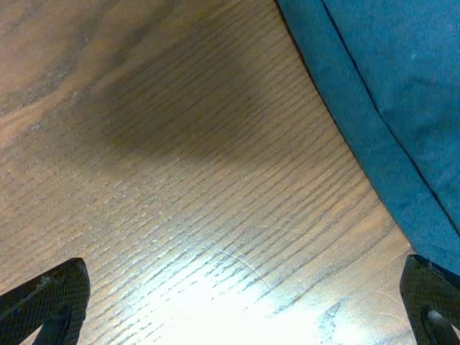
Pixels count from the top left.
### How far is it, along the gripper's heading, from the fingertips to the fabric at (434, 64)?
Roughly 0.118 meters.

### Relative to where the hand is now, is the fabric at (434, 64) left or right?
Right.

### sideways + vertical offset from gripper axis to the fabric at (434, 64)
0.109 meters to the right, 0.050 meters up.

